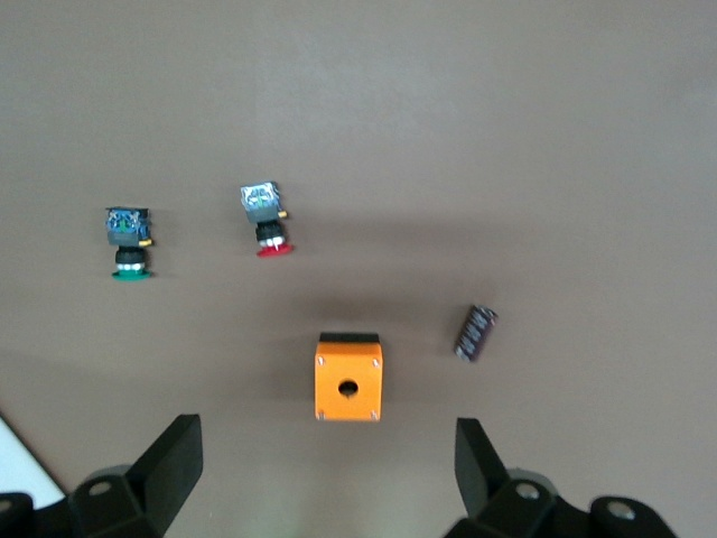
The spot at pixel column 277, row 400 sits 21 in from the camera.
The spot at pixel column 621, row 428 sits 22 in from the camera.
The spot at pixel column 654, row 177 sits 19 in from the camera.
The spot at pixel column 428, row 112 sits 18 in from the camera.
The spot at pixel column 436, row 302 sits 20 in from the camera.
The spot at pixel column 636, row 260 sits 20 in from the camera.
